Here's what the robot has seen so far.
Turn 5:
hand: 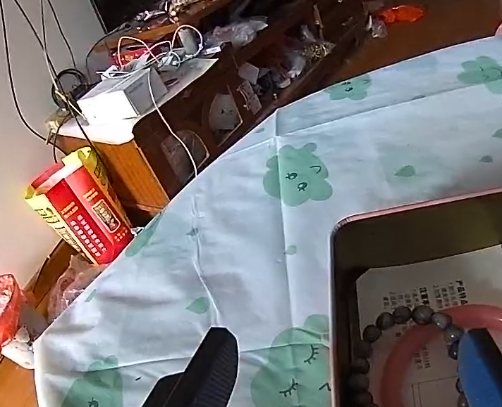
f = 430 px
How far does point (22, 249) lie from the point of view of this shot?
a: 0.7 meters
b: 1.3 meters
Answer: b
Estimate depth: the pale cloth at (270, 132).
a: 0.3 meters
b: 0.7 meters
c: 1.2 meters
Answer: a
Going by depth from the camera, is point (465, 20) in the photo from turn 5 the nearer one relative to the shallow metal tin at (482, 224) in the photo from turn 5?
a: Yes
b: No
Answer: b
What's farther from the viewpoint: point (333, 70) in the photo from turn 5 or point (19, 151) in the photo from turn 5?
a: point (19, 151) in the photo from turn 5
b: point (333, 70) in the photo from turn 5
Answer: b
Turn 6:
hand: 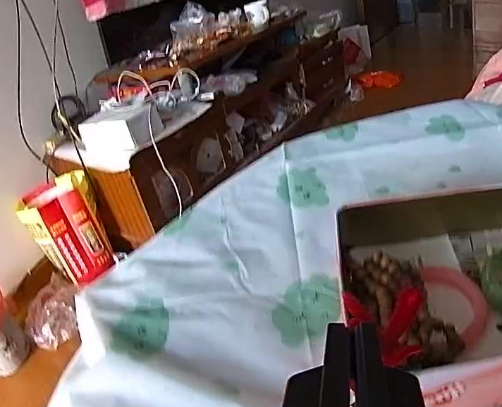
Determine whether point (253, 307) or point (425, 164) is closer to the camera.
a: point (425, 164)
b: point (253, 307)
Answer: b
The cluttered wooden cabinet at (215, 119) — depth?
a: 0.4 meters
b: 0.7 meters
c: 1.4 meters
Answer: c
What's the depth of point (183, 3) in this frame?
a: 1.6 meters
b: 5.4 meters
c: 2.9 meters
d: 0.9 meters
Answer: a
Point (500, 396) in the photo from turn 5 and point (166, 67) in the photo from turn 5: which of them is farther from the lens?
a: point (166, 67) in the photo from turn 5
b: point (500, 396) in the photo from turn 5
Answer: a
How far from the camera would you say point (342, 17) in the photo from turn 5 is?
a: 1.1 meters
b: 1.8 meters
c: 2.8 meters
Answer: b
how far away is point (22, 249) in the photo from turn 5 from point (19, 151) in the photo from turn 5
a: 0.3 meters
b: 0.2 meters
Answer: a
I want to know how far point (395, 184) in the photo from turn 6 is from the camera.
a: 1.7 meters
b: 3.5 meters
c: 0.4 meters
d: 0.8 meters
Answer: c
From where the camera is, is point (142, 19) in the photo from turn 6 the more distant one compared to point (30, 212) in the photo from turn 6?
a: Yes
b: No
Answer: a
